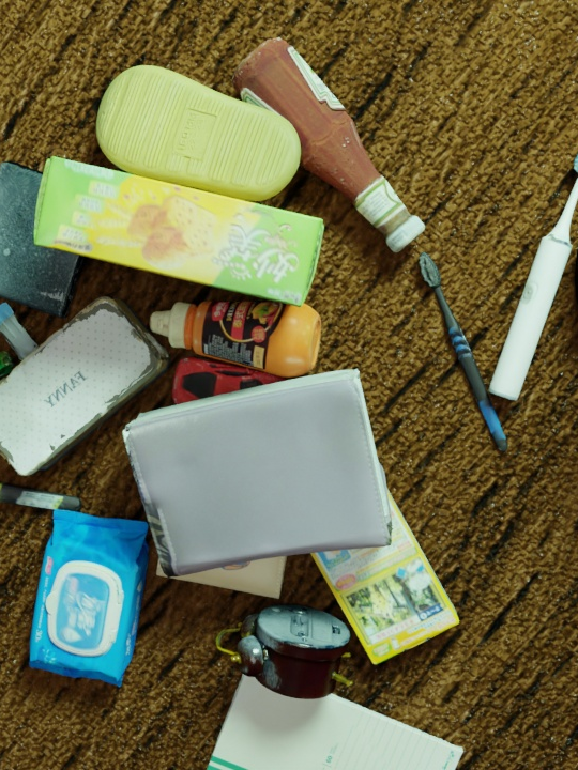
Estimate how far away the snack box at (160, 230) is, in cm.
79.0
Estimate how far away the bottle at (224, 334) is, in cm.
85.5
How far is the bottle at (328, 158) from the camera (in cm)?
83.1
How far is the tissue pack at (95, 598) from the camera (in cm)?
89.1
